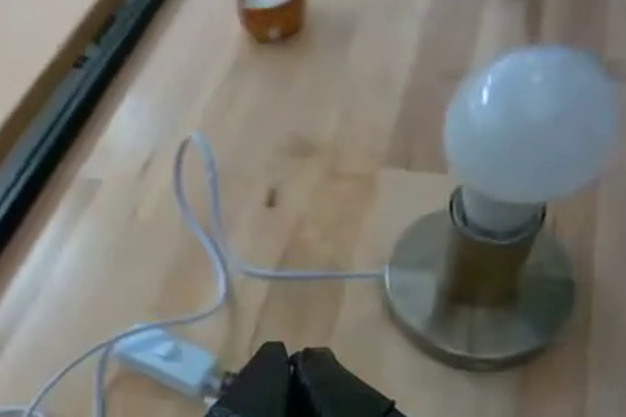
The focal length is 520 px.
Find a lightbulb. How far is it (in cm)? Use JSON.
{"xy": [531, 127], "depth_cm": 19.2}
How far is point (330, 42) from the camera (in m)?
0.447
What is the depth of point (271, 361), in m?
0.094
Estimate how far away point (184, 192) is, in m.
0.398
